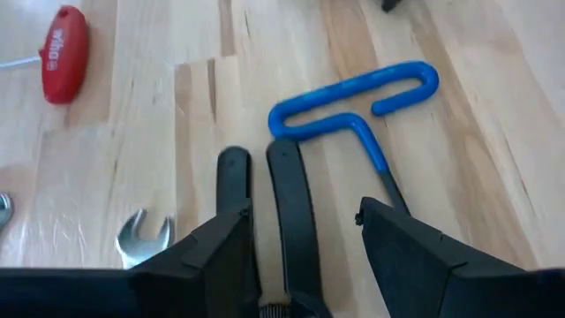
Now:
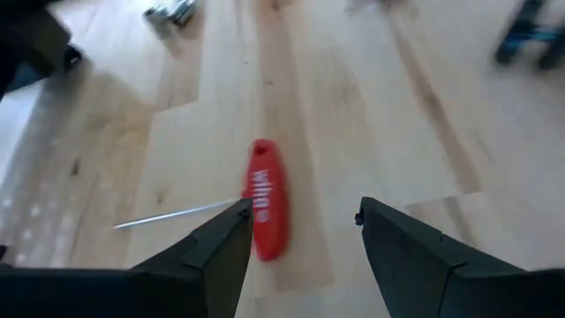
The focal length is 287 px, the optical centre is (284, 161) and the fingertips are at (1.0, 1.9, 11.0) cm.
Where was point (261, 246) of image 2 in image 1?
[50, 90]
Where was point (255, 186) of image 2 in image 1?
[52, 42]
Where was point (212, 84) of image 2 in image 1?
out of view
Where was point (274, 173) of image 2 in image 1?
[68, 33]
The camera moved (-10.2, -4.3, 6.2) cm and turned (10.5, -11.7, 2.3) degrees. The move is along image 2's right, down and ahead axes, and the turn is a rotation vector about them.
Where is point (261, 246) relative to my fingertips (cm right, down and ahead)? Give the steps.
Same point in image 1: (50, 90)
Lens distortion: small
Corrected for the turn = (50, 90) rotated by (-10.5, 11.7, -2.3) degrees = (137, 156)
Shift in x = 137 - 261 = -124 px
Pixels from centre = 137 - 284 = -147 px
Depth = (focal length · move right - pixels from centre · move ahead) / shift = (287 · (-10.2) - (-147) · 6.2) / (-124) = (-2927.4 - (-911.4)) / (-124) = -2016 / (-124) = 16.3 cm
Right of the camera = (x - centre x) · depth / focal length = (261 - 284) · 16.3 / 287 = -1.3 cm
Down from the camera = (y - centre y) · depth / focal length = (246 - 161) · 16.3 / 287 = 4.8 cm
From the fingertips = (right, down, depth) - fingertips = (-1.3, 4.8, 16.3) - (1.0, 1.9, 11.0) = (-2.3, 2.9, 5.3) cm
Between the fingers? no
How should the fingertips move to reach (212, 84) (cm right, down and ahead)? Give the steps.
Same point in image 1: out of view, so can't triangulate
Depth ≈ 25.2 cm
Right of the camera = (x - centre x) · depth / focal length = (212 - 284) · 25.2 / 287 = -6.3 cm
Down from the camera = (y - centre y) · depth / focal length = (84 - 161) · 25.2 / 287 = -6.8 cm
From the fingertips = (right, down, depth) - fingertips = (-6.3, -6.8, 25.2) - (1.0, 1.9, 11.0) = (-7.3, -8.7, 14.2) cm
Between the fingers? no
